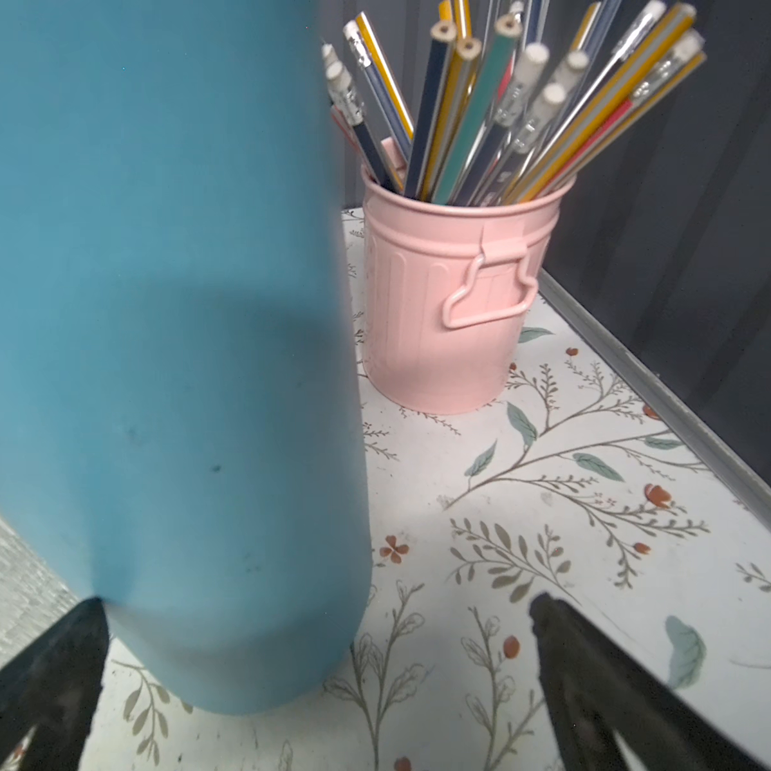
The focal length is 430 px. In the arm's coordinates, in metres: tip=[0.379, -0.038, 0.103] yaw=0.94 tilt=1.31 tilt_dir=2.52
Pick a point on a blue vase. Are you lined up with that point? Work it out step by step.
Blue vase: at (77, 320)
Going straight down, the gripper lands at: (340, 731)
Offset right in the image ≈ -0.027 m
Offset up in the image ≈ 0.005 m
Image right, in the arm's axes = (cos(yaw), sin(yaw)) = (cos(0.94), sin(0.94)) = (0.590, 0.808)
Image up, in the arm's axes = (-sin(yaw), cos(yaw)) = (-0.808, 0.590)
Move = offset right × image right + offset up × image up = -0.027 × (0.590, 0.808) + 0.005 × (-0.808, 0.590) = (-0.020, -0.019) m
New position = tip + move = (0.379, -0.038) + (-0.020, -0.019) = (0.359, -0.057) m
Distance to move = √((-0.020)² + (-0.019)²) = 0.028 m
Lined up (within 0.02 m)? 0.028 ≥ 0.02, so no
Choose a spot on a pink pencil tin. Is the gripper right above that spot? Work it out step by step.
Pink pencil tin: at (455, 295)
Going straight down, the gripper lands at: (340, 731)
Offset right in the image ≈ 0.053 m
Offset up in the image ≈ 0.127 m
Image right, in the arm's axes = (cos(yaw), sin(yaw)) = (cos(0.94), sin(0.94)) = (0.590, 0.808)
Image up, in the arm's axes = (-sin(yaw), cos(yaw)) = (-0.808, 0.590)
Move = offset right × image right + offset up × image up = 0.053 × (0.590, 0.808) + 0.127 × (-0.808, 0.590) = (-0.071, 0.118) m
New position = tip + move = (0.379, -0.038) + (-0.071, 0.118) = (0.308, 0.080) m
Distance to move = √((-0.071)² + 0.118²) = 0.138 m
Lined up (within 0.02 m)? 0.138 ≥ 0.02, so no
